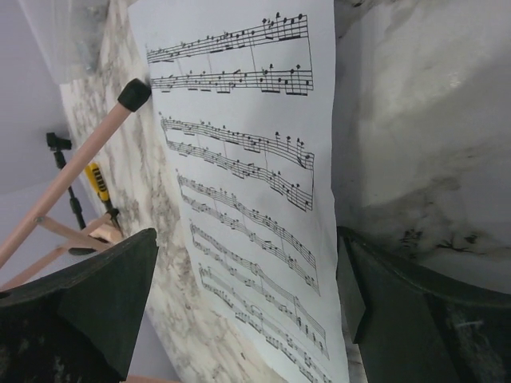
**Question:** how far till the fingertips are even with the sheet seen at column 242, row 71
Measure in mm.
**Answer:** About 69 mm.

